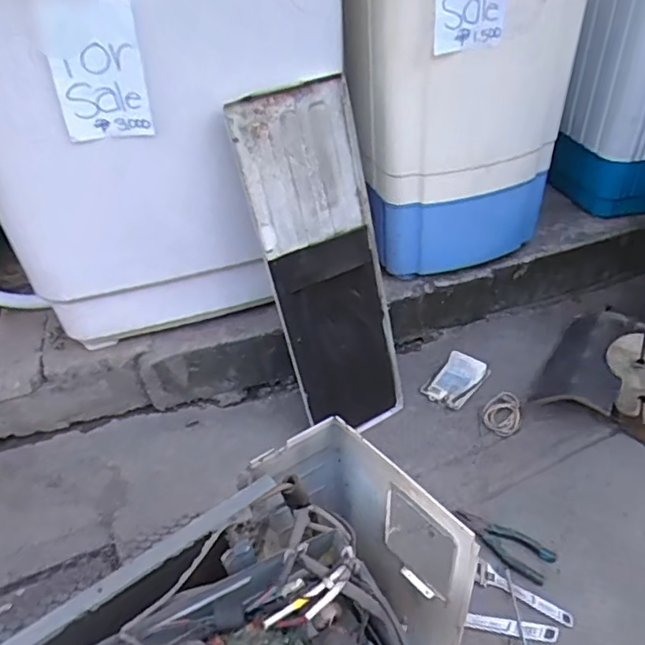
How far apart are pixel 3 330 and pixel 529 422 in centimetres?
130.6

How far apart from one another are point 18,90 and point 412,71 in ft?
2.450

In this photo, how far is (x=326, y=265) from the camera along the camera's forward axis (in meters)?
1.157

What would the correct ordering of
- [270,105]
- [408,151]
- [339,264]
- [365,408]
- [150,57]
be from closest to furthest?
1. [150,57]
2. [270,105]
3. [339,264]
4. [365,408]
5. [408,151]

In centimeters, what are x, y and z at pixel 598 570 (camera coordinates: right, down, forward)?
(51.2, 46.0, 104.5)

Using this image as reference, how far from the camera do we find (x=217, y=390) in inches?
55.51

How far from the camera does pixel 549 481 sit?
3.845 ft

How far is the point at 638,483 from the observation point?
113.1 centimetres

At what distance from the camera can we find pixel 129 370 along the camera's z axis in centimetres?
133.1

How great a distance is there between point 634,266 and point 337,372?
0.902 m

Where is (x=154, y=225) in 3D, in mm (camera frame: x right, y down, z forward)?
(-335, -192, 1120)

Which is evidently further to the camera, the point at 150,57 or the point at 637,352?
the point at 637,352

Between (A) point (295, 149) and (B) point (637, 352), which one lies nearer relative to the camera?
(A) point (295, 149)

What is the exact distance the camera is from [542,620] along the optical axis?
1003mm

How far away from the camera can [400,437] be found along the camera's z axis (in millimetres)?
1327

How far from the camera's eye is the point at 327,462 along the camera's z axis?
30.49 inches

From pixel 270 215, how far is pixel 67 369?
1.988 feet

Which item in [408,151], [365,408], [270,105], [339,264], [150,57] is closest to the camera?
[150,57]

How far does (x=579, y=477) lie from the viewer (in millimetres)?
1164

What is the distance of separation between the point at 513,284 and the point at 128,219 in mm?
959

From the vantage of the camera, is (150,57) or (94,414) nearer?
(150,57)

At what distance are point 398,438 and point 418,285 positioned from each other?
1.224 feet

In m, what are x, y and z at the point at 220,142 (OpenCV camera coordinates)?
(-0.184, -0.324, 1.012)
